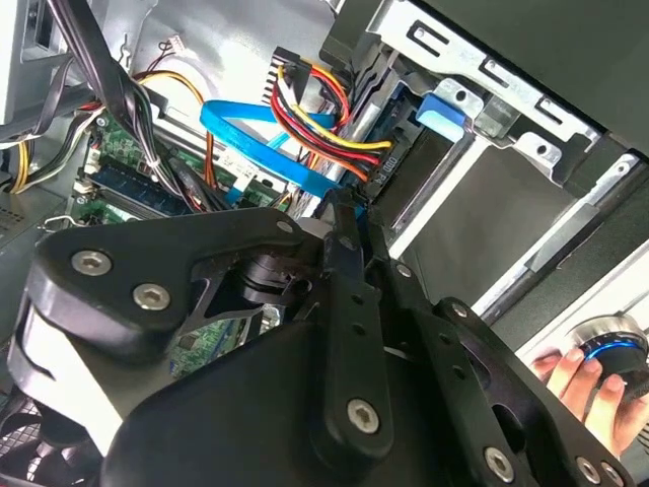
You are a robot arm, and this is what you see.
Q: distance from camera to the spot at pixel [290, 176] (inches)? No need to be exact. Leave out the unit.
A: 7
Q: Work out how far the spot at pixel [141, 225] is from the camera's viewpoint. Measure in inches. No need to be exact. Leave out the unit.
A: 3
Q: Along the viewing direction, how far away is the spot at pixel [303, 365] (inches)? No need to be exact. Leave out the unit.
A: 3
